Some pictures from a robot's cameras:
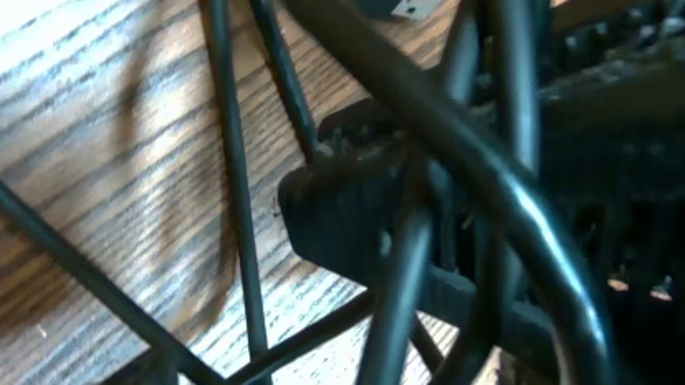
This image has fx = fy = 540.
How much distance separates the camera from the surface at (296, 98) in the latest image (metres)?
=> The depth is 0.133 metres.
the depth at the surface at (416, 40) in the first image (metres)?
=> 0.154 metres, roughly.
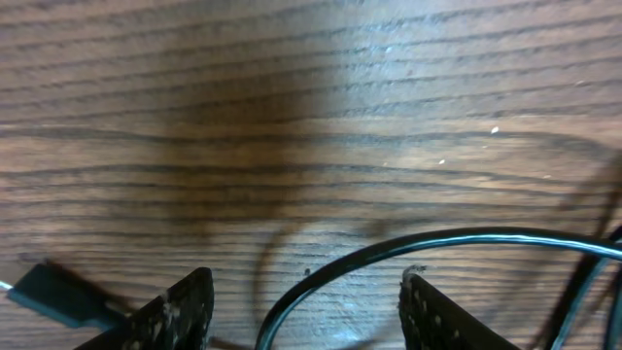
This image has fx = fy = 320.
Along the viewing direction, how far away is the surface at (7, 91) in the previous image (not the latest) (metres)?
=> It's 0.103 metres away.
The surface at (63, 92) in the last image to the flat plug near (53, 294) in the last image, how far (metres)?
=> 0.065 metres or so.
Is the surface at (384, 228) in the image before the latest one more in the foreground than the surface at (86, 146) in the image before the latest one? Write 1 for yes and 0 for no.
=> 1
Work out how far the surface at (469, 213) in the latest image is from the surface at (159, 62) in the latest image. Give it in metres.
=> Straight line: 0.112 metres.
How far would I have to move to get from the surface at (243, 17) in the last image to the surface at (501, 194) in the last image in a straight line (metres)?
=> Approximately 0.101 metres.
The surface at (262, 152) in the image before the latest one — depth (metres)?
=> The camera is 0.132 metres from the surface at (262, 152) in the image before the latest one.
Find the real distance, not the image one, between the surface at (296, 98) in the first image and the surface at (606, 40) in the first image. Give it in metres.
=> They're about 0.079 metres apart.
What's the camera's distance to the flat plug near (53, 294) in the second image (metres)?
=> About 0.103 metres from the camera.
